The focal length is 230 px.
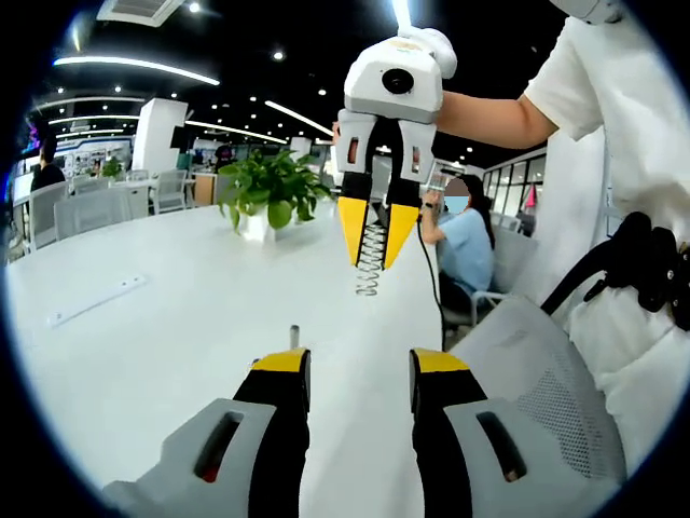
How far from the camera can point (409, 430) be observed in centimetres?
20.0

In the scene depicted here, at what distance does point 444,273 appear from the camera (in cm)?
124.3

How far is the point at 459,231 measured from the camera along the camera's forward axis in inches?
42.87

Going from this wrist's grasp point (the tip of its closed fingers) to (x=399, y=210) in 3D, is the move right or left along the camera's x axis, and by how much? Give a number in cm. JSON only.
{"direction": "right", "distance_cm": 3.0}

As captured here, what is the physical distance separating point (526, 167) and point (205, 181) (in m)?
6.47

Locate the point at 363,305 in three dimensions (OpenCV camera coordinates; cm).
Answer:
(2.1, 10.8, 45.7)

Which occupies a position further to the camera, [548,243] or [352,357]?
[548,243]

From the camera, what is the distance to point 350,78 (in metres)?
0.14

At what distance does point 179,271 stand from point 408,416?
53.2 cm

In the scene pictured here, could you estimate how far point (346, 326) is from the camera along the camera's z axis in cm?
38.2

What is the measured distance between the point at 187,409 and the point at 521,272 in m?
1.60

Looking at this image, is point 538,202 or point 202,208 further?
point 538,202

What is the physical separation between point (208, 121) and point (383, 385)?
275.06 inches

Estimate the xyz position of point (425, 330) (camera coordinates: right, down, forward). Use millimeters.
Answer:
(137, 148, 404)

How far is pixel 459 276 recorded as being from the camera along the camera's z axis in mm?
1163

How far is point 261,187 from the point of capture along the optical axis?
602 mm

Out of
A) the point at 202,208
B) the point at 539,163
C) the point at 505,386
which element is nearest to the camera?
the point at 505,386

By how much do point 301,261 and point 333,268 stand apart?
92 mm

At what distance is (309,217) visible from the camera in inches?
29.17

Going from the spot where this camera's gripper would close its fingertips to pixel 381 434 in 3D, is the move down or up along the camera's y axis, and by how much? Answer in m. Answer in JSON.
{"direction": "down", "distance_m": 0.142}

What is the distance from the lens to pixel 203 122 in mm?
4423

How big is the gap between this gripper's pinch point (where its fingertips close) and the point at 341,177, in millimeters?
133

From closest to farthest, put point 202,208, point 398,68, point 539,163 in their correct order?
1. point 398,68
2. point 202,208
3. point 539,163

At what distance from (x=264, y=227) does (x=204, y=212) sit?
54.8 centimetres

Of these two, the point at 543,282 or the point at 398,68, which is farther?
the point at 543,282

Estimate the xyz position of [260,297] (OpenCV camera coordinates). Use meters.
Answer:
(-0.181, 0.086, 0.411)

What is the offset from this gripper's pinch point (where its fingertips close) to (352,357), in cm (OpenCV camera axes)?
(-0.6, 9.5, 19.5)
